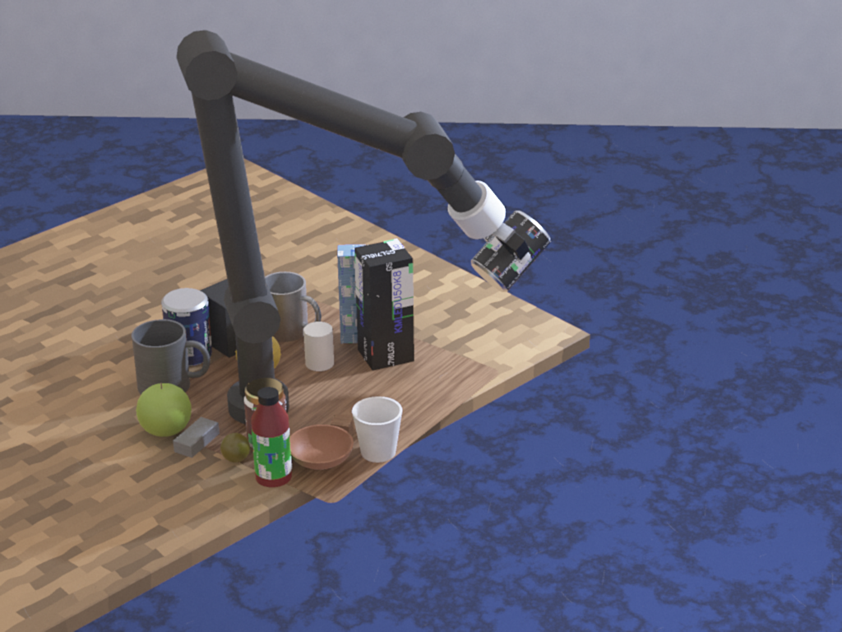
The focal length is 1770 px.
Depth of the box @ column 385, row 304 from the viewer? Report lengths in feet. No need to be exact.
9 ft
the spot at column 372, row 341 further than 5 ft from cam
yes
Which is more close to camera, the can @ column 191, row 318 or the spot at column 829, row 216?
the can @ column 191, row 318
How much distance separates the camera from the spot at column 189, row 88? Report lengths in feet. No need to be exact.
8 ft
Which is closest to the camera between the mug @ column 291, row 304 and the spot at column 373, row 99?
the mug @ column 291, row 304
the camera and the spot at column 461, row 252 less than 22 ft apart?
yes
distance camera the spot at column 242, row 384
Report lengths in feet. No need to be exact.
9 ft
